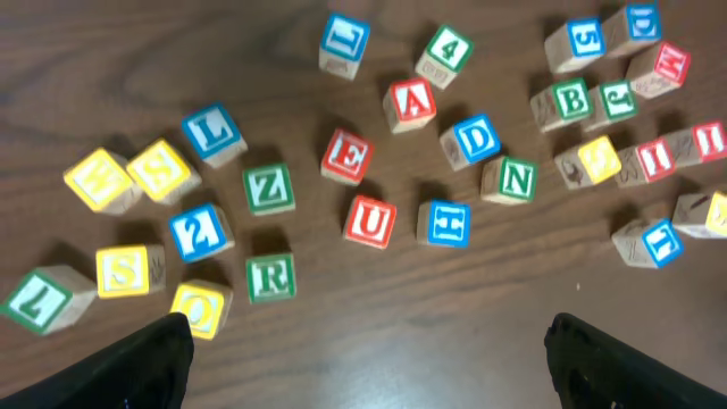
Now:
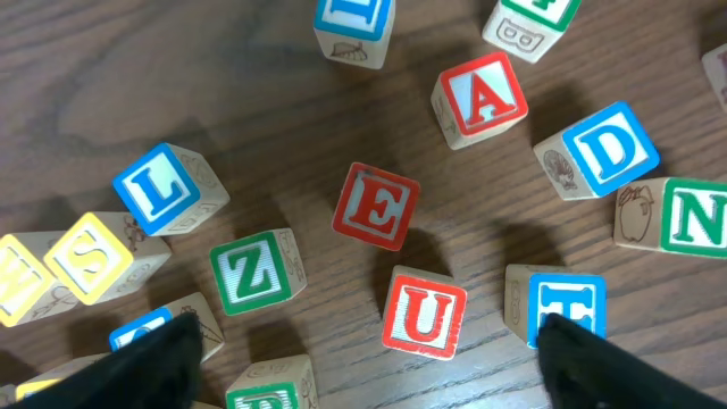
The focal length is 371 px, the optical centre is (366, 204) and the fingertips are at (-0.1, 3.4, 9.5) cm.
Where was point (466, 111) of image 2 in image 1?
[403, 108]
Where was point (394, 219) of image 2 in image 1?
[358, 163]
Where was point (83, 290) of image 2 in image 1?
[153, 190]
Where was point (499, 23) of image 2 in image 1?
[424, 63]
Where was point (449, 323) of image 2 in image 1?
[385, 225]
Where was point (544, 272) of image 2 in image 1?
[439, 202]
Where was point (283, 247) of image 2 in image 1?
[289, 175]
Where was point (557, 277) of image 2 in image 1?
[445, 205]
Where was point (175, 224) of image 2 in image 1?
[218, 156]
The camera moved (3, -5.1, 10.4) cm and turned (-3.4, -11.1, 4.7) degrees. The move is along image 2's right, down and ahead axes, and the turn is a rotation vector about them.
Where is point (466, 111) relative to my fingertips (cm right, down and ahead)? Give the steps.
In image 1: (403, 108)
Lens distortion: small
With the camera's turn undone = (403, 108) rotated by (3.4, 11.1, -4.7) degrees = (470, 74)
Disparity in y = 74 - 111 = -37 px
Pixels from centre = 74 - 204 = -130 px
Depth = (focal length · move down - pixels from centre · move ahead) / disparity = (371 · (-5.1) - (-130) · 10.4) / (-37) = (-1892.1 - (-1352)) / (-37) = -540.1 / (-37) = 14.6 cm
Right of the camera = (x - centre x) · depth / focal length = (466 - 366) · 14.6 / 371 = 3.9 cm
Down from the camera = (y - centre y) · depth / focal length = (111 - 204) · 14.6 / 371 = -3.7 cm
From the fingertips = (right, down, depth) - fingertips = (3.9, -3.7, 14.6) - (-0.1, 3.4, 9.5) = (4.0, -7.1, 5.1) cm
Between the fingers? no
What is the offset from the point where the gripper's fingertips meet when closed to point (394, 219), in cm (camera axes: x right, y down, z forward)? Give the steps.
In image 1: (358, 163)
Lens distortion: small
With the camera's turn undone = (358, 163) rotated by (3.4, 11.1, -4.7) degrees = (426, 138)
Disparity in y = 138 - 219 = -81 px
Pixels from centre = 138 - 204 = -66 px
Depth = (focal length · move down - pixels from centre · move ahead) / disparity = (371 · (-5.1) - (-66) · 10.4) / (-81) = (-1892.1 - (-686.4)) / (-81) = -1205.7 / (-81) = 14.9 cm
Right of the camera = (x - centre x) · depth / focal length = (394 - 366) · 14.9 / 371 = 1.1 cm
Down from the camera = (y - centre y) · depth / focal length = (219 - 204) · 14.9 / 371 = 0.6 cm
From the fingertips = (right, down, depth) - fingertips = (1.1, 0.6, 14.9) - (-0.1, 3.4, 9.5) = (1.2, -2.8, 5.4) cm
Between the fingers? no
